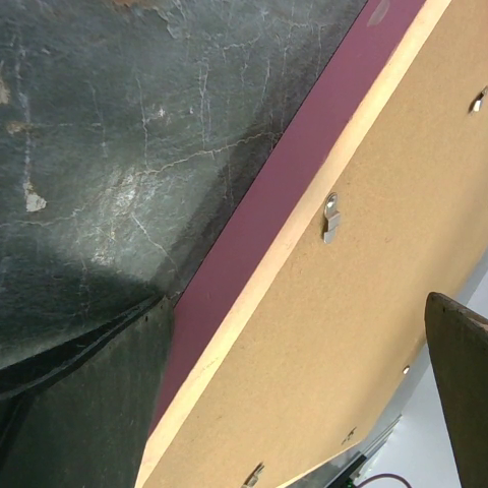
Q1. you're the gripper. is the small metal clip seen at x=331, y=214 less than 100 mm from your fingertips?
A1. yes

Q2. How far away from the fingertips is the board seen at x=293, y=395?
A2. 0.136 m

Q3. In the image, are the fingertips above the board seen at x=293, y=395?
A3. yes

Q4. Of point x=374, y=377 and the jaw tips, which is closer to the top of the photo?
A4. the jaw tips

